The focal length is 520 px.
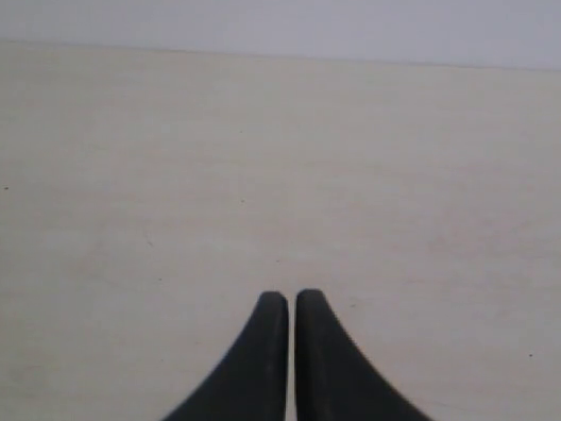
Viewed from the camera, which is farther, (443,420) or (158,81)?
(158,81)

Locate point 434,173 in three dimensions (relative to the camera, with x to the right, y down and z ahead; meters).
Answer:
(0.140, -0.033, 0.473)

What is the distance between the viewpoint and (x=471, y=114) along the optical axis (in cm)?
56.3

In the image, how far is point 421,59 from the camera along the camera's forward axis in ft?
2.125

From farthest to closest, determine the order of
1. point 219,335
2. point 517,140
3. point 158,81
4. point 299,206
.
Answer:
1. point 158,81
2. point 517,140
3. point 299,206
4. point 219,335

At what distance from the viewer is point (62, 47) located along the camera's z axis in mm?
666

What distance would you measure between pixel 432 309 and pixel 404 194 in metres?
0.127

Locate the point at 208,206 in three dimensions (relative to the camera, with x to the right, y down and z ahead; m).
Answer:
(-0.058, -0.003, 0.425)

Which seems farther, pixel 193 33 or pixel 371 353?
pixel 193 33

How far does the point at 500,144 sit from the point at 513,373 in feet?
0.890

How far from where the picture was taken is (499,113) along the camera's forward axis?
567 mm

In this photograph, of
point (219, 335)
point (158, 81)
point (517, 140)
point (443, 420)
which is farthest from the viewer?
point (158, 81)

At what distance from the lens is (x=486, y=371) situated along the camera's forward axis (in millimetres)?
315

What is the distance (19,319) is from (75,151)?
193mm

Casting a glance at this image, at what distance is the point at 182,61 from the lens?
64.6 centimetres

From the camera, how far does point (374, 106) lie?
0.569 metres

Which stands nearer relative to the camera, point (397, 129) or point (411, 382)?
point (411, 382)

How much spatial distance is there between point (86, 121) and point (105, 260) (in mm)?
206

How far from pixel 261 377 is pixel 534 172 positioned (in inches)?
18.40

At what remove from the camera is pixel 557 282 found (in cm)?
37.2

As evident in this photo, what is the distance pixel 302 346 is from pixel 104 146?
0.437m

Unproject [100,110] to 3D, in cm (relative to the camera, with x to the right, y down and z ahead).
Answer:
(-18.5, -10.3, 54.3)

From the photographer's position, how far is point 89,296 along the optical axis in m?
0.349
